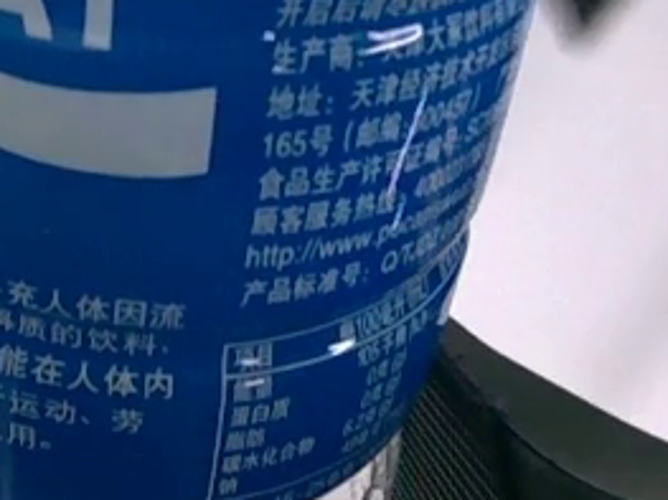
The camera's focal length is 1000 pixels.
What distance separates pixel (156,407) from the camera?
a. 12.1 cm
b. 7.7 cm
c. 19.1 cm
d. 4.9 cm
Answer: b
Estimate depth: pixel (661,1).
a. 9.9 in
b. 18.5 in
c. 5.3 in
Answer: b
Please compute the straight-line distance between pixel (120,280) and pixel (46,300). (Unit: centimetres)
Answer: 0.6 cm
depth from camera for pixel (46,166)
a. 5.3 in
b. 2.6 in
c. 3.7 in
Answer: b
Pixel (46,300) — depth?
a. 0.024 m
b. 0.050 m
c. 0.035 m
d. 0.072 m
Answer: d
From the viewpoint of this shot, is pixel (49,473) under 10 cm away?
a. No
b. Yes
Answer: b
